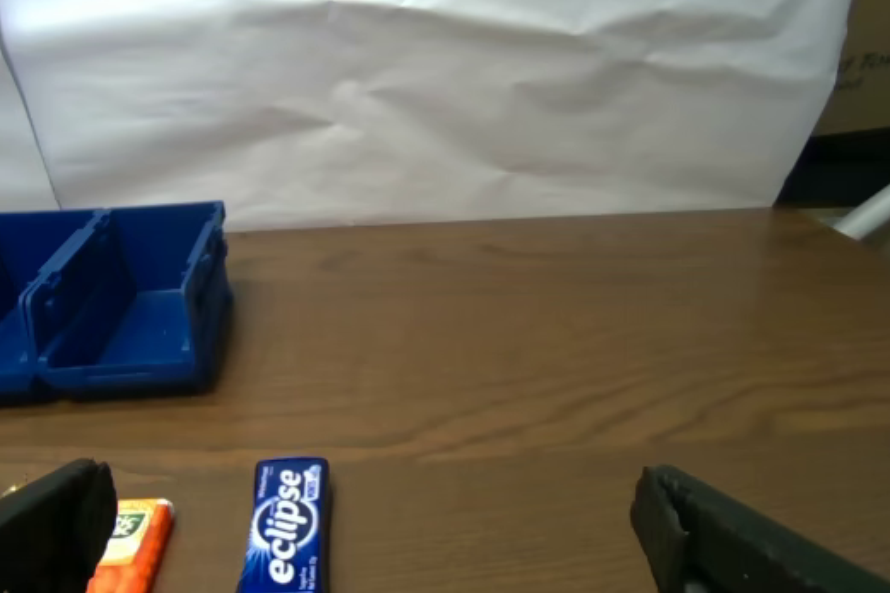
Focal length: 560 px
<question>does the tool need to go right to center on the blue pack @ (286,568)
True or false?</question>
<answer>False</answer>
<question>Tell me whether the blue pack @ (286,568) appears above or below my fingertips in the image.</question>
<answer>Below</answer>
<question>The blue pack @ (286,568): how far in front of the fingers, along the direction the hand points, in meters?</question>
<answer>0.082 m</answer>
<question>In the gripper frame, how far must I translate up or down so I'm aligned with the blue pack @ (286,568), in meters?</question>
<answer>Down 0.145 m</answer>
